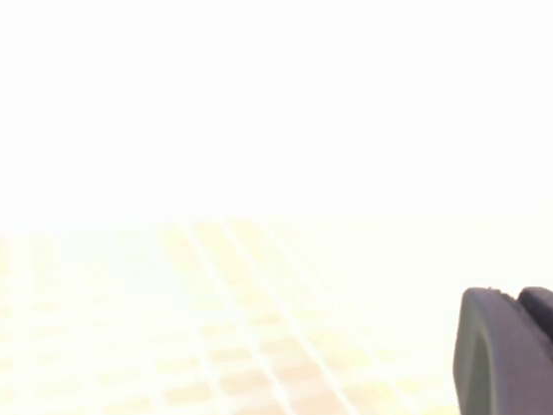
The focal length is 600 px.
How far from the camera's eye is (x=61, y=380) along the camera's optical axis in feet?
1.656

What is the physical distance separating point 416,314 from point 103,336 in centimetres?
30.8

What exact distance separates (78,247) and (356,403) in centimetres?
39.3

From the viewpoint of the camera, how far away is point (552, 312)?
98 mm

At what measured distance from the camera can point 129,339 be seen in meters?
0.557

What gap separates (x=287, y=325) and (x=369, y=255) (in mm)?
185

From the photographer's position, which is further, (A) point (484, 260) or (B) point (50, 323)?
(A) point (484, 260)

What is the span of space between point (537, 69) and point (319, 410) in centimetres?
57.9

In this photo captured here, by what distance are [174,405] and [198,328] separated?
0.338 ft

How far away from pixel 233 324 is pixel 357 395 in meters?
0.147

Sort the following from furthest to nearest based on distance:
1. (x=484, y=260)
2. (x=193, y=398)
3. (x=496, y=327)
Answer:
(x=484, y=260) > (x=193, y=398) > (x=496, y=327)

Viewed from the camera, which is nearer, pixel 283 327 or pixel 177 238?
pixel 283 327

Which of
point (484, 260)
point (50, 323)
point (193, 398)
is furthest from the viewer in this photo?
point (484, 260)

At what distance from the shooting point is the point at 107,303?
0.608 metres

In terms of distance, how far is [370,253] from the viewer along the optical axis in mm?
735

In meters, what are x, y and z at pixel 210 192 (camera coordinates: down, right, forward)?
(-0.020, -0.084, 0.767)

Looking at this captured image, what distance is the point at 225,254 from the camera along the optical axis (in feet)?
2.345

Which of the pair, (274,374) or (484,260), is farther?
(484,260)

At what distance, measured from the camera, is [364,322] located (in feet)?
1.954

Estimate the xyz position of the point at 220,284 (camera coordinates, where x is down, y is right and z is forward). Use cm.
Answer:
(8.4, -6.0, 65.1)

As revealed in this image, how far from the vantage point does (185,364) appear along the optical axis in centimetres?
52.7

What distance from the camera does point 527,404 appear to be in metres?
0.068

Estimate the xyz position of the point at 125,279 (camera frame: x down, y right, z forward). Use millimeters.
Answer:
(78, -163, 652)
